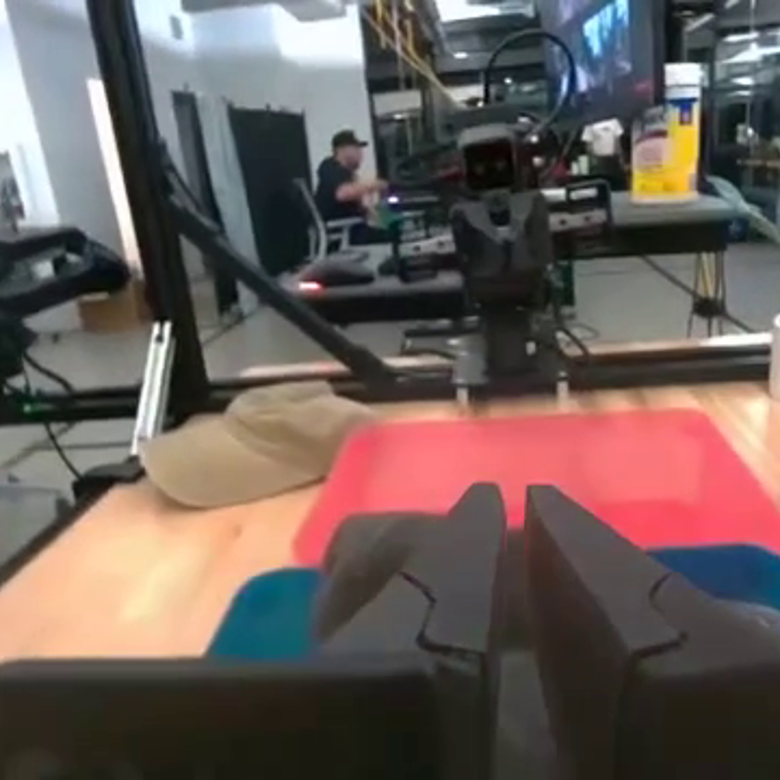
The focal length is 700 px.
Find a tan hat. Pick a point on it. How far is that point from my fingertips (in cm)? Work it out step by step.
Where the fingertips would meet: at (518, 512), depth ~ 10.9 cm
Tan hat: at (241, 456), depth ~ 58.8 cm
Forward = object depth - fingertip depth = 58.8 - 10.9 = 47.9 cm
Right of the fingertips ~ -18.5 cm
Down from the fingertips ~ 3.4 cm
Straight-line distance = sqrt(forward**2 + right**2 + down**2) = sqrt(47.9**2 + (-18.5)**2 + 3.4**2) = 51.5 cm
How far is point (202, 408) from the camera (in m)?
0.800
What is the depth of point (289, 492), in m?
0.584
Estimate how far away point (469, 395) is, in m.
0.755
